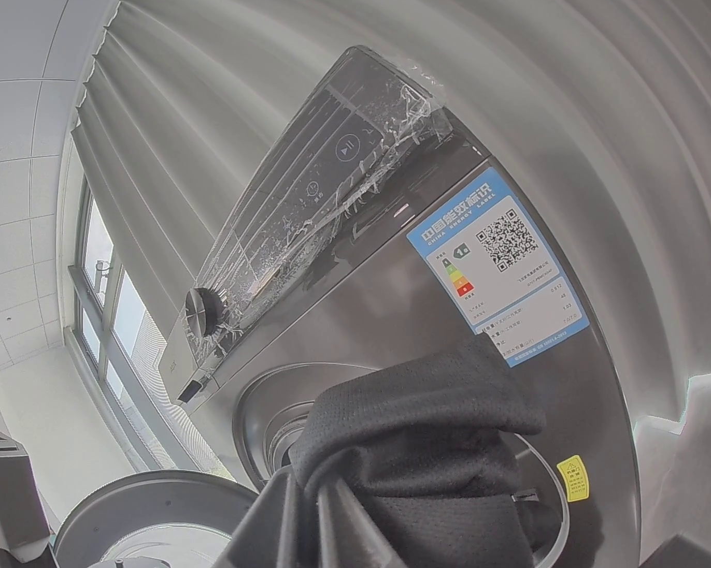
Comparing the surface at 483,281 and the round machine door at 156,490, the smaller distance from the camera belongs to the surface at 483,281.
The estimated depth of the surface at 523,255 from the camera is 15.0 centimetres.
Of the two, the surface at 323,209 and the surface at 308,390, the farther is the surface at 308,390.
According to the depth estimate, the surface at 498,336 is 16.4 centimetres from the camera.
